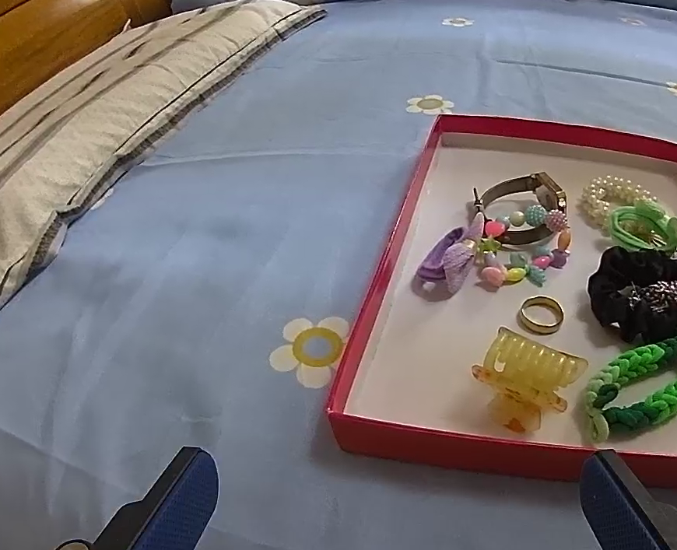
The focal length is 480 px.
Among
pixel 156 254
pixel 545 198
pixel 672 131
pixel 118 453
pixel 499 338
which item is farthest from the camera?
pixel 672 131

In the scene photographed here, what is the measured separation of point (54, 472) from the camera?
8.06 inches

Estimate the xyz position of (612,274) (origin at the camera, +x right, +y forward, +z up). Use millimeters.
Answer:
(139, 218, 3)

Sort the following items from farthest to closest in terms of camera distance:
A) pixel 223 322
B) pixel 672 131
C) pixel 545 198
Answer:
1. pixel 672 131
2. pixel 545 198
3. pixel 223 322

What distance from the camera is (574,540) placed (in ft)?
0.471

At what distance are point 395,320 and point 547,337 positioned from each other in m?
0.078

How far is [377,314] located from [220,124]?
1.130 feet

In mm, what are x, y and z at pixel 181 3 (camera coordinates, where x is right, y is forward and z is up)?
(-328, 822, 547)

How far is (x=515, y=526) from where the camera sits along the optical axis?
154mm

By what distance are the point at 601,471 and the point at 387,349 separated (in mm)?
146

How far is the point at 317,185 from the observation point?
1.179 ft

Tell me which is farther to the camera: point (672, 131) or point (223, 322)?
point (672, 131)

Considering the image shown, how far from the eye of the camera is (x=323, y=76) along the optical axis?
1.765ft

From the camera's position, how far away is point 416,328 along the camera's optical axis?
238 mm

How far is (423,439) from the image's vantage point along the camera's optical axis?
0.168 metres

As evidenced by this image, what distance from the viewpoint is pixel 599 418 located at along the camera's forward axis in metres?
0.170

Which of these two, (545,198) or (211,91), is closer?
(545,198)

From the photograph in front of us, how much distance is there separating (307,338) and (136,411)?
0.322 ft

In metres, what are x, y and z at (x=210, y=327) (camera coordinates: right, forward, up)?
(-0.072, 0.261, -0.028)

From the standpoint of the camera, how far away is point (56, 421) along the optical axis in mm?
229

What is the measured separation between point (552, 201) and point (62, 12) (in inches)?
35.98

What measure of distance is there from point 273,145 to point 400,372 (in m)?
0.277

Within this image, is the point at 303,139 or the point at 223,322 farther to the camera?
the point at 303,139
